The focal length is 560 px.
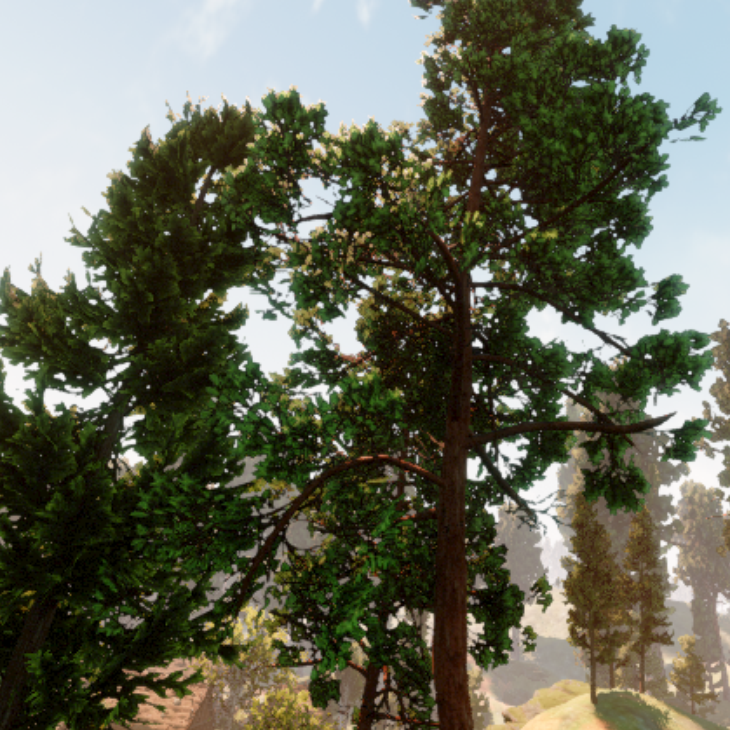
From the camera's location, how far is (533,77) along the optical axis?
1722 centimetres

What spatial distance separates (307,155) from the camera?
46.3 feet

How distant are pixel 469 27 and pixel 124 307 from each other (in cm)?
1653

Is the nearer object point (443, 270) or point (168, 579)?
point (168, 579)

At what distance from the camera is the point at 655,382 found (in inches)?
536

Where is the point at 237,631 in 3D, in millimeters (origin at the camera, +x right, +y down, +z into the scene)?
(-14320, 30219, 68035)

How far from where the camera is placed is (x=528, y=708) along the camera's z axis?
47657 mm

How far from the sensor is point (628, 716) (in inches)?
1725

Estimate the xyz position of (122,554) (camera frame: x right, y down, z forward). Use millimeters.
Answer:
(-5144, 3993, 12742)

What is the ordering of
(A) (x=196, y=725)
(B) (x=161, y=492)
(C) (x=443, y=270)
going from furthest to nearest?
1. (A) (x=196, y=725)
2. (C) (x=443, y=270)
3. (B) (x=161, y=492)

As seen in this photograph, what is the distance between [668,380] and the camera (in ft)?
54.7

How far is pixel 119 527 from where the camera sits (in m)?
13.1

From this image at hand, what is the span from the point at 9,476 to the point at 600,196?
19.3 meters

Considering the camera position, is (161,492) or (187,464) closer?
(161,492)

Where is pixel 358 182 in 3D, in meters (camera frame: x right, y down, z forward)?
(-0.14, -4.55, 13.42)

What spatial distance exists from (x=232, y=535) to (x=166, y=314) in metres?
6.65

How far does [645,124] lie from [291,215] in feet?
32.6

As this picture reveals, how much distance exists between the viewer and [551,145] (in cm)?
1490

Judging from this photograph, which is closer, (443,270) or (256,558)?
(256,558)

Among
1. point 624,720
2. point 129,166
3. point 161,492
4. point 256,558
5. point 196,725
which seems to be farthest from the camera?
point 196,725

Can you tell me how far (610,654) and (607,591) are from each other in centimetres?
503

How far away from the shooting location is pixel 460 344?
1355cm

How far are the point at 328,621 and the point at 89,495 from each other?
563 cm
